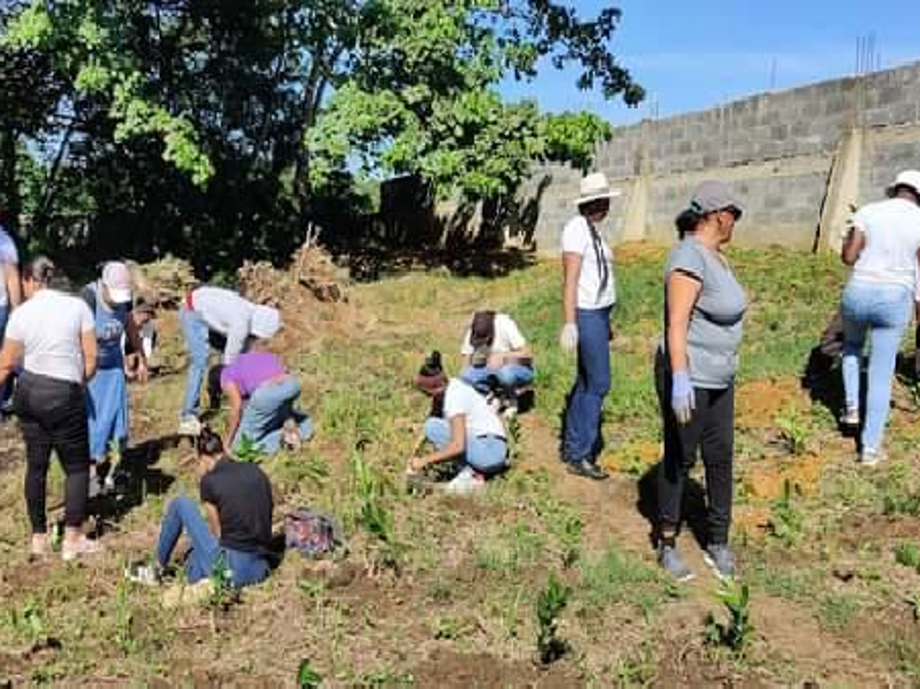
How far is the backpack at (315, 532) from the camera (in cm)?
528.9
